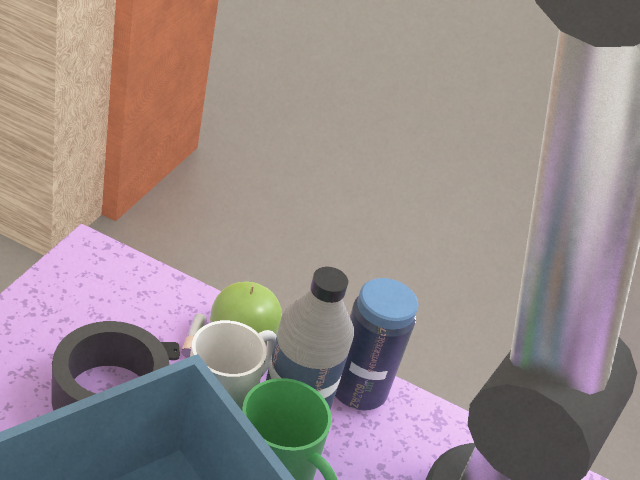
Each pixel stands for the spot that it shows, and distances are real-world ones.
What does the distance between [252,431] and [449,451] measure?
0.733 ft

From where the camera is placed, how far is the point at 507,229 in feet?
7.938

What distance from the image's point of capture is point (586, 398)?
0.722 metres

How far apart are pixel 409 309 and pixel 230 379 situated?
6.95 inches

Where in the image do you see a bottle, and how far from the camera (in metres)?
(315,335), 0.820 metres

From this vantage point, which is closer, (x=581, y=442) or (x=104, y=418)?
(x=581, y=442)

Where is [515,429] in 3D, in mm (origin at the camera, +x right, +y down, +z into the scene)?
(149, 144, 740)

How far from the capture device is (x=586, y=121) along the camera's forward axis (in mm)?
606

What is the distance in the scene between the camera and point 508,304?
2208 mm

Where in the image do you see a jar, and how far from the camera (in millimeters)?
(377, 342), 889 millimeters

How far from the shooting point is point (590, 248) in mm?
651

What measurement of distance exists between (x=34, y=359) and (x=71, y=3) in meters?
0.937

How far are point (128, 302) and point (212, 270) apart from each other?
1.095 metres

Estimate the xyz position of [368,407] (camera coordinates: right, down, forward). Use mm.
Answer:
(47, 164, 950)

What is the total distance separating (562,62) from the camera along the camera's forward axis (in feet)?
1.991

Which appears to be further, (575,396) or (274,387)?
(274,387)

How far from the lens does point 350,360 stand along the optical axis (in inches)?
36.18

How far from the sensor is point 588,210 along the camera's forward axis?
0.636 metres

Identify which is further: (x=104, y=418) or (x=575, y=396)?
(x=104, y=418)
